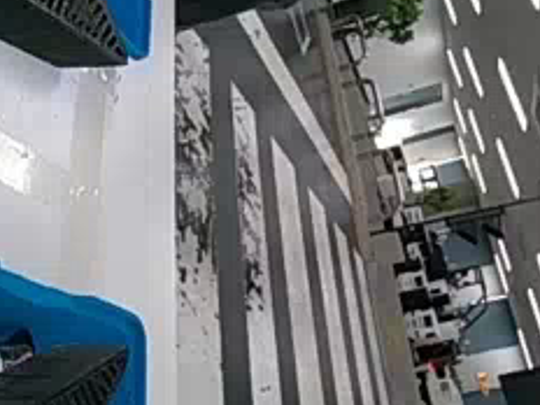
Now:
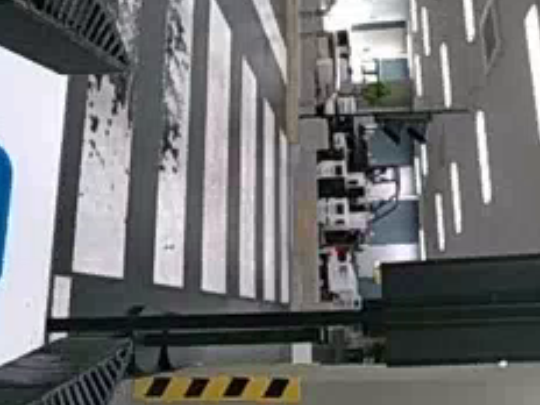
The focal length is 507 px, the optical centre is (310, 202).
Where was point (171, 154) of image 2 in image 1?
[255, 293]
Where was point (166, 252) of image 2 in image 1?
[263, 395]
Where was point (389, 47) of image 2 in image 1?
[443, 152]
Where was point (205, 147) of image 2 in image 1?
[287, 280]
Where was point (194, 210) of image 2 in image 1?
[284, 346]
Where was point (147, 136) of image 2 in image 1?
[231, 277]
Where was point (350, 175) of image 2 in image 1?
[431, 284]
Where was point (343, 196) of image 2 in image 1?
[428, 307]
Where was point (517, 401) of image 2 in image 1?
out of view
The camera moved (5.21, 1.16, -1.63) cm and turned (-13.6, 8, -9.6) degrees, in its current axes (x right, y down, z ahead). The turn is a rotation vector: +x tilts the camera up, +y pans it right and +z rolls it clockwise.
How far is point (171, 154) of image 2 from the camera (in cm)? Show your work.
In image 1: (255, 293)
Lens distortion: small
Without the rotation = (255, 293) rotated by (13.6, -8, 9.6) degrees = (178, 156)
Parallax in x = 178 − 171 = 7 px, too small to triangulate
Depth ≈ 296.0 cm
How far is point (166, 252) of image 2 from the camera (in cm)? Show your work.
In image 1: (263, 395)
Lens distortion: small
Without the rotation = (263, 395) rotated by (13.6, -8, 9.6) degrees = (174, 254)
Parallax in x = 174 − 166 = 8 px, too small to triangulate
Depth ≈ 282.8 cm
